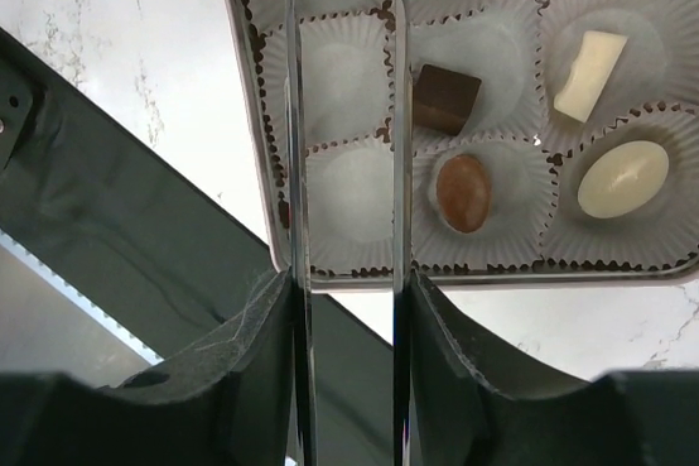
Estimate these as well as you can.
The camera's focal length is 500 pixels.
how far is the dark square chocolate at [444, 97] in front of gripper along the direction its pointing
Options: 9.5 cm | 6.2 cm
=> 9.5 cm
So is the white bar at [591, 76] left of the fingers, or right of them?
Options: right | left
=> right
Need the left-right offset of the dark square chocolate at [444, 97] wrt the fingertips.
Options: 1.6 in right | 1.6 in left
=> 1.6 in right
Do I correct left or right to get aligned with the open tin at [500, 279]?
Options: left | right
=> right
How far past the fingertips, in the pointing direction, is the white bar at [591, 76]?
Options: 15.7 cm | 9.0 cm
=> 9.0 cm
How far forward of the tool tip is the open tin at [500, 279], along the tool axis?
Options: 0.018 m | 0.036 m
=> 0.036 m
